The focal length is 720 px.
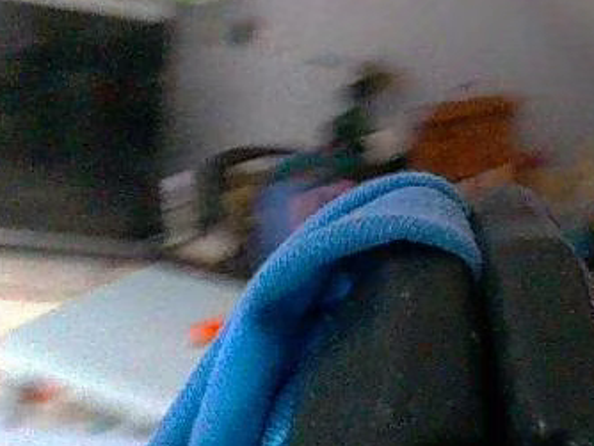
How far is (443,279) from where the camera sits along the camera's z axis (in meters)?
0.068

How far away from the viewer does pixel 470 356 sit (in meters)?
0.060

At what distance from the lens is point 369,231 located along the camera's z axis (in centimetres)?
7.1

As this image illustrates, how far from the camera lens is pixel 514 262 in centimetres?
7.1

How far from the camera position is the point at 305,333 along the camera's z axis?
0.073 metres

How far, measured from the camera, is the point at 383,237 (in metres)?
0.071

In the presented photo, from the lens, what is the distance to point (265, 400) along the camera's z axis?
73 millimetres
